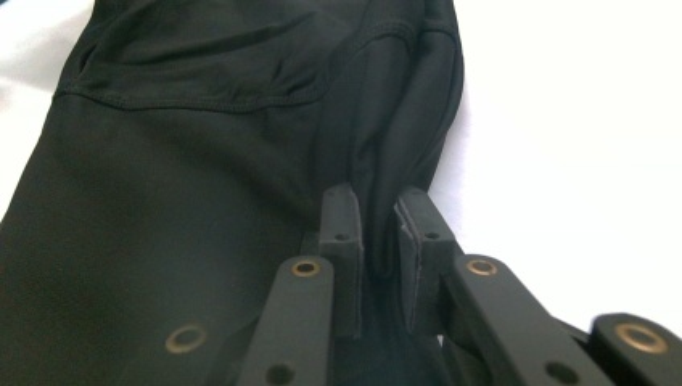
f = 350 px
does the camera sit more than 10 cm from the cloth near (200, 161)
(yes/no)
yes
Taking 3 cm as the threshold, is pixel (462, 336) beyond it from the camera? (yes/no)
yes
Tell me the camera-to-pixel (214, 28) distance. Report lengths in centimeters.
19.2 cm
